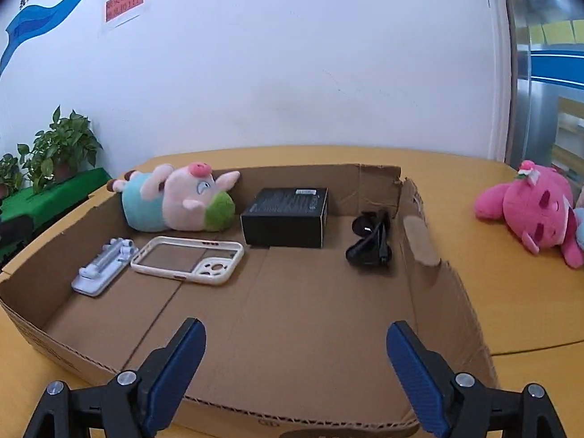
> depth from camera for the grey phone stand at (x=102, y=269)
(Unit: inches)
Approx. 11.9 in
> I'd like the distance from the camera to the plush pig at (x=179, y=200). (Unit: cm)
Approx. 35.2 cm
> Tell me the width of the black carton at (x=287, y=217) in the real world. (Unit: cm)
Approx. 10.5 cm
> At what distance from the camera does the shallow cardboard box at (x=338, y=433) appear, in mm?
Approx. 107 mm
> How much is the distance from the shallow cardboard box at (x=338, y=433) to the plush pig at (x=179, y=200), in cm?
Approx. 33.8 cm
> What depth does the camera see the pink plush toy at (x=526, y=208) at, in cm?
Approx. 29.7 cm
